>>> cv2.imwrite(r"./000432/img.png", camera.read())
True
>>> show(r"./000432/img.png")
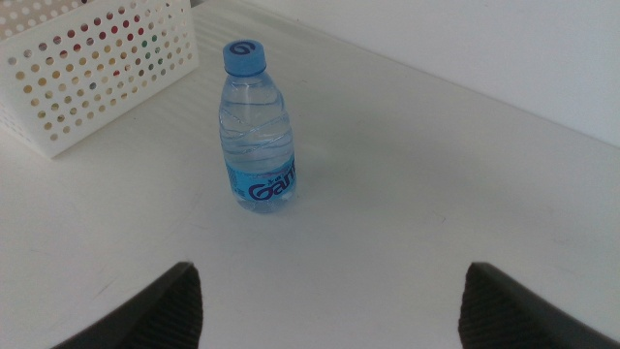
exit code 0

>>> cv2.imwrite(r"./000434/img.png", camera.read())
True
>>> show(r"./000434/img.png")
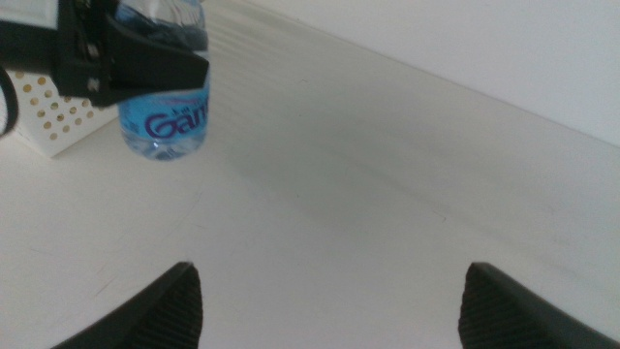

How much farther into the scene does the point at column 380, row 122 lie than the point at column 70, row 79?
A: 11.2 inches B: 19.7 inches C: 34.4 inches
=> A: 11.2 inches
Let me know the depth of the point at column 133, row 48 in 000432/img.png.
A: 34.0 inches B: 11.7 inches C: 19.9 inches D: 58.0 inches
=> C: 19.9 inches
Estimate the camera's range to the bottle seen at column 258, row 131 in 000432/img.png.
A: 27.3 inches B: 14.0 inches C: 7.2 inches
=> B: 14.0 inches
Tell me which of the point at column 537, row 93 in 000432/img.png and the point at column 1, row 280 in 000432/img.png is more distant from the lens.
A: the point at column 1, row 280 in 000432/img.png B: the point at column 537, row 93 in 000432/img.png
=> B: the point at column 537, row 93 in 000432/img.png
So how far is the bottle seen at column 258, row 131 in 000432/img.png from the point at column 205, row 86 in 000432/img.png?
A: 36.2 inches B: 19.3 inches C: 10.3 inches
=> C: 10.3 inches
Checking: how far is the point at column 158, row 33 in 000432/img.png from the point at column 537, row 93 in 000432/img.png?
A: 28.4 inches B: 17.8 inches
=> B: 17.8 inches
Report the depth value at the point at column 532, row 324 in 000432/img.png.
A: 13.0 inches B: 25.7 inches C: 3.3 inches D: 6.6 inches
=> C: 3.3 inches
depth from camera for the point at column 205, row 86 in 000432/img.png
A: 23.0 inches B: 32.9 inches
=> A: 23.0 inches
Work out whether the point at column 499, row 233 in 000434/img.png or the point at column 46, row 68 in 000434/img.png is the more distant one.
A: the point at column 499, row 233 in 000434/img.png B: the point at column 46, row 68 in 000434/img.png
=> A: the point at column 499, row 233 in 000434/img.png
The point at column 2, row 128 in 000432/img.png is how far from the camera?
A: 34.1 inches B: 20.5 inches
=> B: 20.5 inches
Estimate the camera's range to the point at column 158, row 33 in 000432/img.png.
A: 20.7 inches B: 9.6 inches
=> A: 20.7 inches
